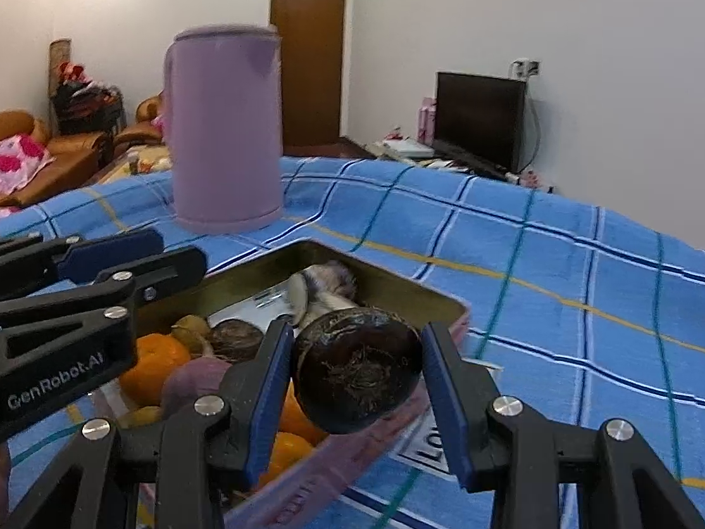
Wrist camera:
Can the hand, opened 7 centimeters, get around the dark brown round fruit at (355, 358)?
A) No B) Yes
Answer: B)
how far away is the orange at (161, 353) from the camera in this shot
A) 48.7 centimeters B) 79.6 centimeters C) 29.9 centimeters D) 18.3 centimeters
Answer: D)
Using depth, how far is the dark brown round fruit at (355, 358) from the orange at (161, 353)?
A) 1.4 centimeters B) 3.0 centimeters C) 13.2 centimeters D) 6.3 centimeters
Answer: C)
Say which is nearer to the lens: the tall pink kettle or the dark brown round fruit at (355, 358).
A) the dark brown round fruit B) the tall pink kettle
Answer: A)
